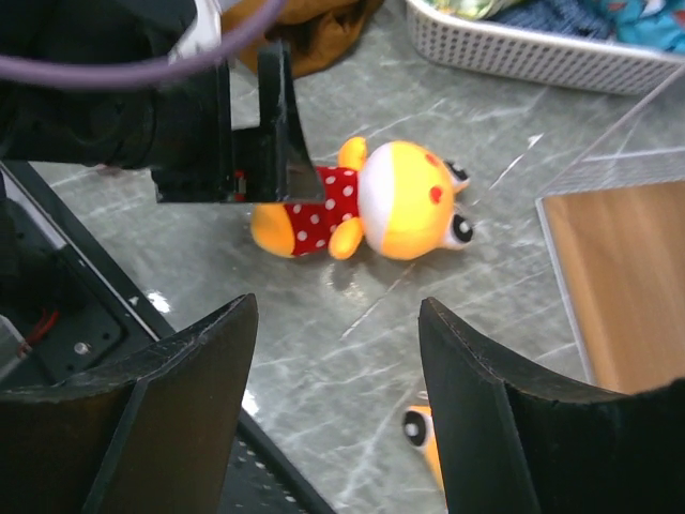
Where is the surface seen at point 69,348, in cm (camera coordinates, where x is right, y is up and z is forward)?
(-26.1, -8.7, 38.6)

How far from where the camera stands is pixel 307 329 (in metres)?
0.41

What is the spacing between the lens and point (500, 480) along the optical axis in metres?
0.07

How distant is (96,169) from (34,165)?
68 millimetres

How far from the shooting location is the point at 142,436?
6.9 centimetres

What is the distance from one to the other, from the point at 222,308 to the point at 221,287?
301mm

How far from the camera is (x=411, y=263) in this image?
0.43 metres

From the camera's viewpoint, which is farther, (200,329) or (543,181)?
(543,181)

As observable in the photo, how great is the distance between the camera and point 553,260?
0.43 metres

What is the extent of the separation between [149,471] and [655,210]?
51.4 cm

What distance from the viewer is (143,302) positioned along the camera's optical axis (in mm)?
411

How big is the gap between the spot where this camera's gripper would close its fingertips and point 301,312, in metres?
0.27

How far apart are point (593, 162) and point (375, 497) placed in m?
0.41

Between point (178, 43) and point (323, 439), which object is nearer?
point (178, 43)

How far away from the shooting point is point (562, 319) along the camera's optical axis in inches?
16.27

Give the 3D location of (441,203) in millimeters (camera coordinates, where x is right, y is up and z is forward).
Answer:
(78, 44, 361)

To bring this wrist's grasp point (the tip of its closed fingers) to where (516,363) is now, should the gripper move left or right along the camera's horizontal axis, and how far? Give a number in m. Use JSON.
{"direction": "right", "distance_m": 0.040}

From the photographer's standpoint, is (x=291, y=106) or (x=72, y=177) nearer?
(x=291, y=106)

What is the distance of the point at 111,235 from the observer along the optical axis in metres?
0.43

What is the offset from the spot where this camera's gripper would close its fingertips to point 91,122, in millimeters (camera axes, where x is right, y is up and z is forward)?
(-119, 82, 51)

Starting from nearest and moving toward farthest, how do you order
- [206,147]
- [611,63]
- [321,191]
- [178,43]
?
[178,43] < [206,147] < [321,191] < [611,63]

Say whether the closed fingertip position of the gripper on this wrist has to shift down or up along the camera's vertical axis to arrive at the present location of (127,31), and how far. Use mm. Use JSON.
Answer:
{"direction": "up", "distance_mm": 106}

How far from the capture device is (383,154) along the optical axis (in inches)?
14.79

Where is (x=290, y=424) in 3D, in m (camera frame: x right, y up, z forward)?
(-0.055, -0.154, 0.381)

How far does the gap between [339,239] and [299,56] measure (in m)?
0.24

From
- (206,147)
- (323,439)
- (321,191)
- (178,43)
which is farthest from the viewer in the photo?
(323,439)

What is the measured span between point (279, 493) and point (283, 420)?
6.0cm
